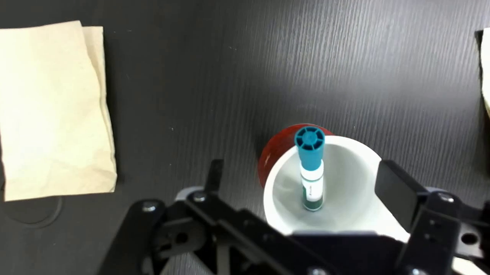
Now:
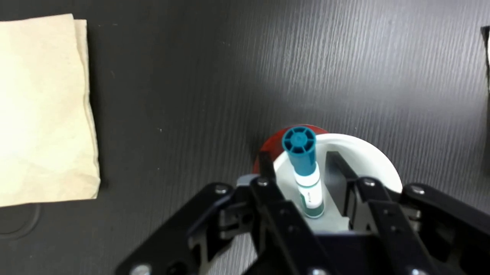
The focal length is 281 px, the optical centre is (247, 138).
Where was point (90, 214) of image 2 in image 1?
[108, 206]
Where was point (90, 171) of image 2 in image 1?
[108, 167]
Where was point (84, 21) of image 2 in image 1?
[100, 28]
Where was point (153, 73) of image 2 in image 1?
[165, 76]
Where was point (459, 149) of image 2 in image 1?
[451, 147]
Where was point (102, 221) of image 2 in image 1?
[119, 212]
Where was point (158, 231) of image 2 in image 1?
on the gripper
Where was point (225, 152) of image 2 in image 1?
[232, 150]
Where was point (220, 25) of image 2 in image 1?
[227, 31]
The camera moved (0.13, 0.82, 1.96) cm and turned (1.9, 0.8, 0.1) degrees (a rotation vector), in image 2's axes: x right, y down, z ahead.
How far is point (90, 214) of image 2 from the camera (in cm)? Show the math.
In image 1: (108, 206)
Lens distortion: small
Without the rotation = (108, 206) rotated by (-1.9, -0.8, -0.1) degrees = (102, 217)
Shift in x = 102 - 90 = 12 px
Pixels from centre = 102 - 247 = -145 px
Depth = (focal length * move right - pixels from centre * move ahead) / shift = (281 * 0.13 - (-145) * 1.96) / 12 = (36.53 - (-284.2)) / 12 = 320.73 / 12 = 26.7 cm
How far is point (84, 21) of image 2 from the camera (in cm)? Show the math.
In image 1: (100, 28)
Lens distortion: small
Without the rotation = (100, 28) rotated by (-1.9, -0.8, -0.1) degrees = (97, 38)
Shift in y = 38 - 21 = 17 px
Pixels from centre = 38 - 138 = -100 px
Depth = (focal length * move down - pixels from centre * move ahead) / shift = (281 * 0.82 - (-100) * 1.96) / 17 = (230.42 - (-196)) / 17 = 426.42 / 17 = 25.1 cm
